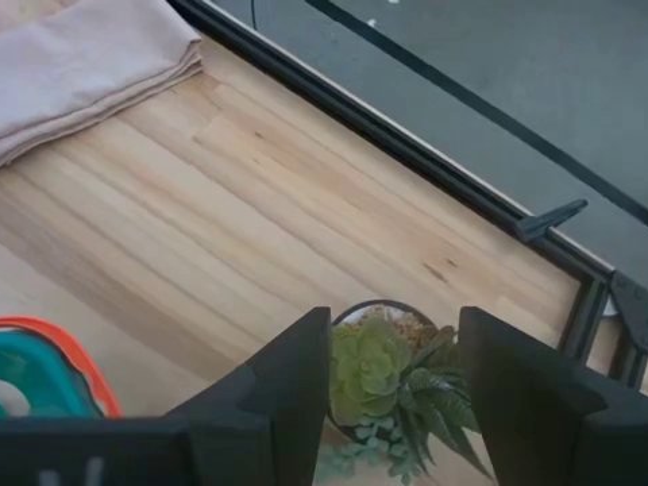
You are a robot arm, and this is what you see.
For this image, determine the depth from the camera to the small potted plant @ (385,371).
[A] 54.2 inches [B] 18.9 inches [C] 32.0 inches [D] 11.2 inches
[D] 11.2 inches
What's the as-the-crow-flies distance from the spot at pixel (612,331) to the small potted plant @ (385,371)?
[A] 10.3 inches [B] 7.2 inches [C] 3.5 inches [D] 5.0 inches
[A] 10.3 inches
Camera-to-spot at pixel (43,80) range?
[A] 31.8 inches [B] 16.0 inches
[B] 16.0 inches
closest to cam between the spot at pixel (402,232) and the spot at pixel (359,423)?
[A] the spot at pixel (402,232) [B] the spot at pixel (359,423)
[B] the spot at pixel (359,423)
